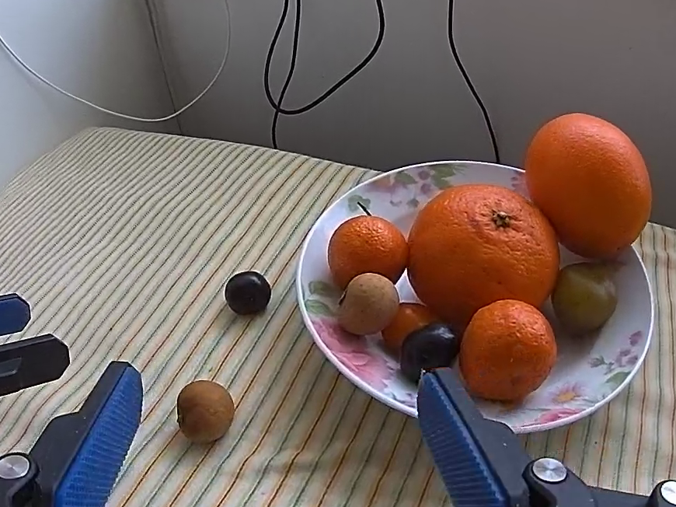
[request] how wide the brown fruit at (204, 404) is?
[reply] Approximately 2.5cm.
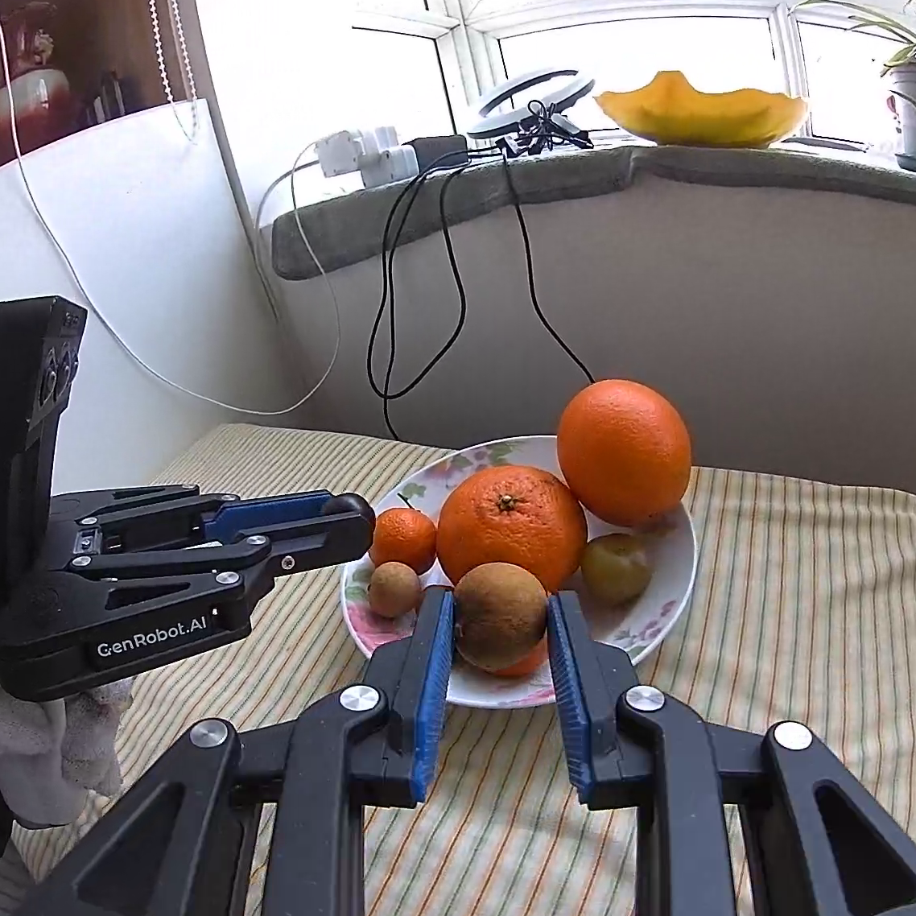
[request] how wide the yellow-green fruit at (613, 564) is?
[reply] Approximately 3.1cm.
